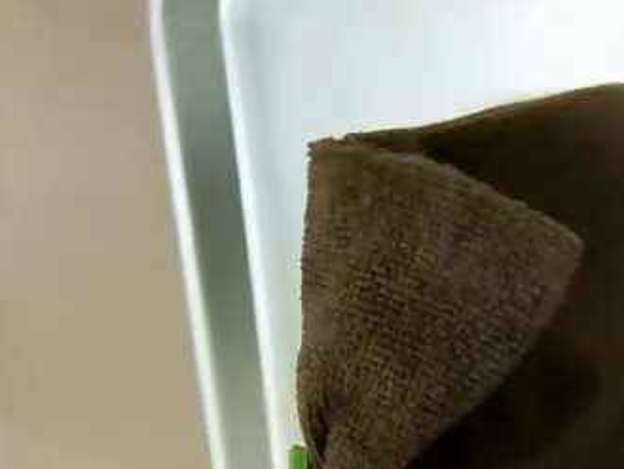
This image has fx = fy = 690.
The spot at pixel 298,171 or the spot at pixel 471,285, which one's closer?
A: the spot at pixel 298,171
B: the spot at pixel 471,285

B

Could you estimate how far the spot at pixel 439,264 is from the camera?
A: 12.7 cm
B: 7.8 cm

A

is the spot at pixel 31,92 nearer to camera compared to the spot at pixel 247,310
A: No
B: Yes

A

Camera distance of the spot at pixel 291,424?
A: 18.1 cm
B: 31.0 cm

B

